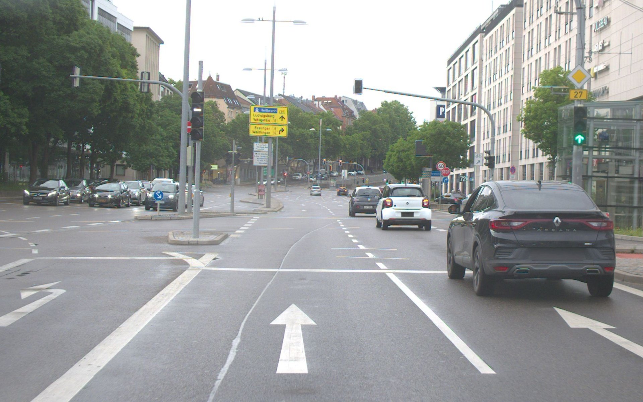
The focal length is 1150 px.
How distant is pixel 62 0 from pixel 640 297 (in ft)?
209

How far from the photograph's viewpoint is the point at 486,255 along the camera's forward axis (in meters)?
15.3

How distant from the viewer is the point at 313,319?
42.7ft

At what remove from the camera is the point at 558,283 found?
1523 centimetres

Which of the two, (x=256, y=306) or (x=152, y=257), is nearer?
(x=256, y=306)

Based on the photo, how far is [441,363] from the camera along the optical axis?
32.5ft

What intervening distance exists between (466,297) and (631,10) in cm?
6427

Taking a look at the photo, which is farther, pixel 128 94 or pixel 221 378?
pixel 128 94

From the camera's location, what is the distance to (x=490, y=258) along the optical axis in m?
15.2

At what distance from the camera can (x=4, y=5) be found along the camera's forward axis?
2675 inches

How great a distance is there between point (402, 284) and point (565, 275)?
141 inches

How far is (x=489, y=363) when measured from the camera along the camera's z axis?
33.5 ft

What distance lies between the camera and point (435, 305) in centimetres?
1445

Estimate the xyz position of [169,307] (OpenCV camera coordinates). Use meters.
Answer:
(-1.81, 1.32, 13.85)

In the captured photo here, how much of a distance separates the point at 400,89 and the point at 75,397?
47252 millimetres

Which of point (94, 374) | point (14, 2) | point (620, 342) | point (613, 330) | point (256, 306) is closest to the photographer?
point (94, 374)

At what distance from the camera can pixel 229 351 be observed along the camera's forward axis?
10.6 meters

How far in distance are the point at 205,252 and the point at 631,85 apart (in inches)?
2229

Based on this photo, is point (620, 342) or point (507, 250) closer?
point (620, 342)

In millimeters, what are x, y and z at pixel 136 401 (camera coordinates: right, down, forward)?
(-1305, 1447, 8181)

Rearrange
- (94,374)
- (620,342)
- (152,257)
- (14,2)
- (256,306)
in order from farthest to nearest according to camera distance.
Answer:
(14,2) > (152,257) > (256,306) > (620,342) > (94,374)

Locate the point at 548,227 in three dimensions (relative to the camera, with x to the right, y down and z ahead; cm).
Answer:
(284, 38, 1422)

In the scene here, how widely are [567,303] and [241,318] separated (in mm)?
4516
